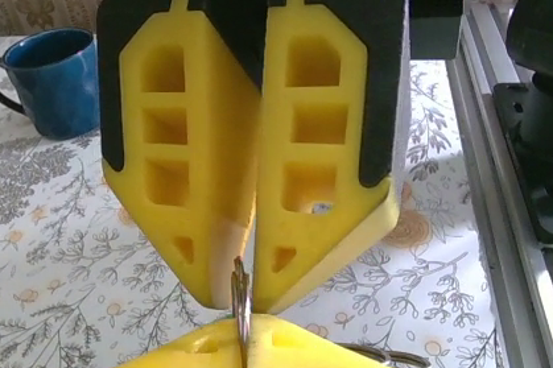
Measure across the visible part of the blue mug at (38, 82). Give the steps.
True size ≈ 10.4 cm
Endpoints: (36, 35), (41, 135)
Size in pixels = √((41 - 36)² + (135 - 35)²) = 100 px
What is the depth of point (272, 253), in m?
0.102
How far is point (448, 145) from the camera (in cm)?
43.6
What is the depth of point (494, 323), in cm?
30.1
